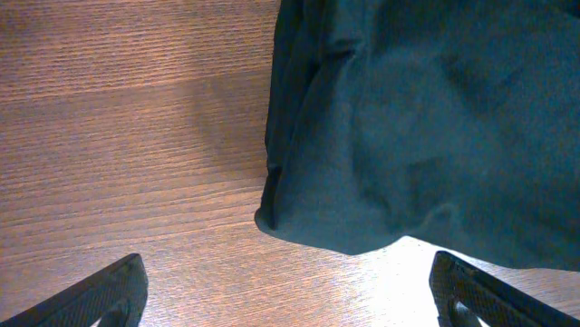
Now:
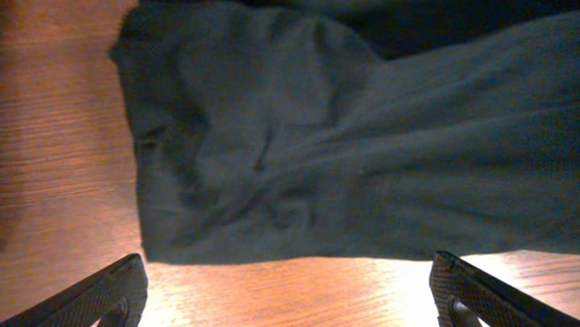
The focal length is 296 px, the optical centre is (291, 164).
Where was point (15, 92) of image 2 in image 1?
out of view
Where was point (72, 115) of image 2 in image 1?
[23, 179]
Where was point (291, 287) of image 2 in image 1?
out of view
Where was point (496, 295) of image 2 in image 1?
on the gripper
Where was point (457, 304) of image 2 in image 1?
on the gripper
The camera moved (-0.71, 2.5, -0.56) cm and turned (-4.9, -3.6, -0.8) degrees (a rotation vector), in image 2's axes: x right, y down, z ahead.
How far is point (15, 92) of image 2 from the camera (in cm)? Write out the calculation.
Same point in image 1: out of view, so can't triangulate
Depth ≈ 19.6 cm
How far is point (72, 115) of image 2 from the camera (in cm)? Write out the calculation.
Same point in image 1: (23, 179)
Lens distortion: small
With the camera's turn undone = (23, 179) rotated by (4.9, 3.6, 0.8) degrees = (55, 150)
Disparity in y = 150 − 115 = 35 px
Pixels from centre = 150 − 164 = -14 px
Depth = (focal length × move down − pixels from centre × move ahead) ÷ disparity = (296 × 2.5 − (-14) × (-0.56)) ÷ 35 = (740 − 7.84) ÷ 35 = 732.16 ÷ 35 = 20.9 cm
